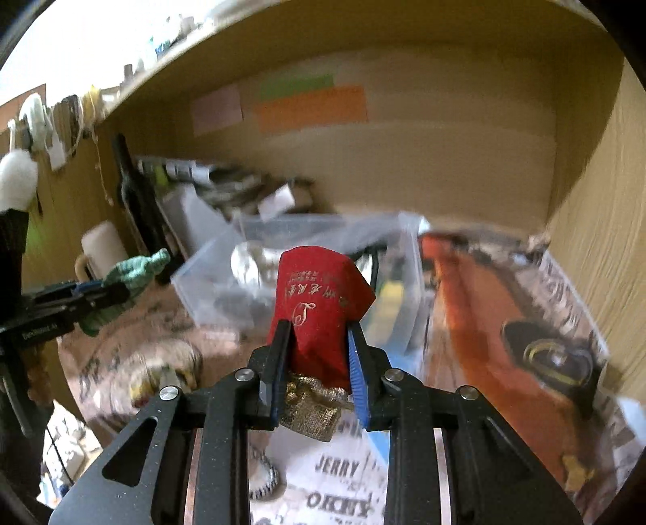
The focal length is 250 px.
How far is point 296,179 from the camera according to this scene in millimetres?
436

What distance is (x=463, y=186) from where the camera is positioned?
33.0 cm

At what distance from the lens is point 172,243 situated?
0.386 meters

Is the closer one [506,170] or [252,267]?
[252,267]

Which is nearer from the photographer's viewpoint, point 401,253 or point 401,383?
point 401,383

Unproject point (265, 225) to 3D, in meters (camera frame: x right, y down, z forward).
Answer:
(-0.077, -0.063, 0.367)

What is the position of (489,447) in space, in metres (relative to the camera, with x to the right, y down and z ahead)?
(0.049, 0.052, 0.044)

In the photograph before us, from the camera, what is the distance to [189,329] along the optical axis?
0.289 m

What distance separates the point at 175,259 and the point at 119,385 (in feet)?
0.820

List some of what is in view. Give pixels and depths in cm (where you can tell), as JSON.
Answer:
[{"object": "clear plastic bin", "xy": [226, 282]}, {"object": "red drawstring pouch", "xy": [319, 299], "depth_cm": 11.7}, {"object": "beaded cord", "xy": [263, 481]}]

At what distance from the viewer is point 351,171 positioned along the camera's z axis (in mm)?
397

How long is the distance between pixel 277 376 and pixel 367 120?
382 millimetres

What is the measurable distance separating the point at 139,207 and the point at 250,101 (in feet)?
0.910

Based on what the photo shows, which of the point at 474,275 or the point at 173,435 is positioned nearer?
the point at 173,435

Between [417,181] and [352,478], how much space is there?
394 mm

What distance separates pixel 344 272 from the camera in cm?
13.2

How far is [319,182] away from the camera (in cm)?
43.1

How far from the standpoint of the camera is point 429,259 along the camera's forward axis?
0.353 meters
